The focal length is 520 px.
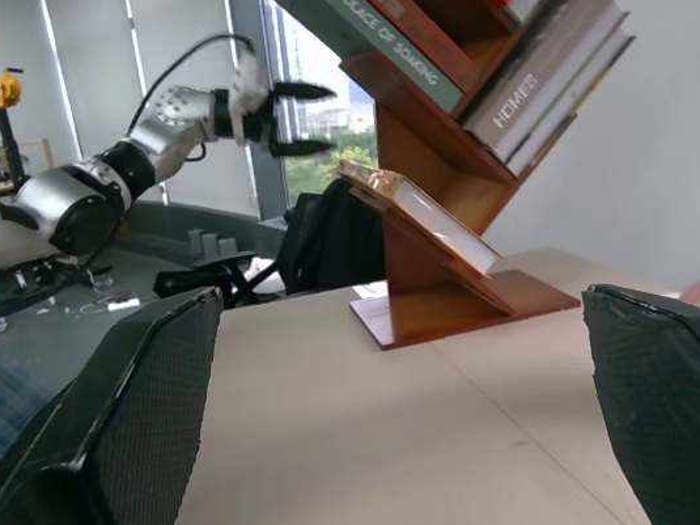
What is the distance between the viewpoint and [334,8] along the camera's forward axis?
1.544 ft

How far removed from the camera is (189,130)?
1.742ft

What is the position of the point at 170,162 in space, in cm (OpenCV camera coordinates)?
(-18.4, -10.2, 52.5)

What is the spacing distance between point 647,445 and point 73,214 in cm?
47.0

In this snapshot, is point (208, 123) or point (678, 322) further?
point (208, 123)

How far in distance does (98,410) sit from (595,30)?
0.60 m

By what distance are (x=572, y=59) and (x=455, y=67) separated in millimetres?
133

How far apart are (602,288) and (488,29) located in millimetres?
512

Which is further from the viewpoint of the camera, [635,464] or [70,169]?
[70,169]

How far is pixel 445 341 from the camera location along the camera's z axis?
615 mm

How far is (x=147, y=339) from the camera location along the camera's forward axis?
0.07m

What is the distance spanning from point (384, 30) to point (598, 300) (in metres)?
0.45

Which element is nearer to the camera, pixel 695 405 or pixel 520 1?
pixel 695 405

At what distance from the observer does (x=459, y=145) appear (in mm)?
566

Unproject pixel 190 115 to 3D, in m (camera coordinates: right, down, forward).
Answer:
(-0.167, -0.153, 0.533)

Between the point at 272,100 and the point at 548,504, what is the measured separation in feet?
1.49

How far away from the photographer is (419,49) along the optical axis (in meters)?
0.49

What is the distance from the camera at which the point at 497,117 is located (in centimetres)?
52.0

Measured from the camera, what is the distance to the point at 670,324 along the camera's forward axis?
0.248 ft

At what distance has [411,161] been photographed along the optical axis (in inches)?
26.64

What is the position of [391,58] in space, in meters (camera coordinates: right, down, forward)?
(0.040, -0.196, 0.489)

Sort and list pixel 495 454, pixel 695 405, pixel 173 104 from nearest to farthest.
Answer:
pixel 695 405, pixel 495 454, pixel 173 104

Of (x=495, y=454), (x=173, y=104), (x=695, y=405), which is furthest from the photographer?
(x=173, y=104)
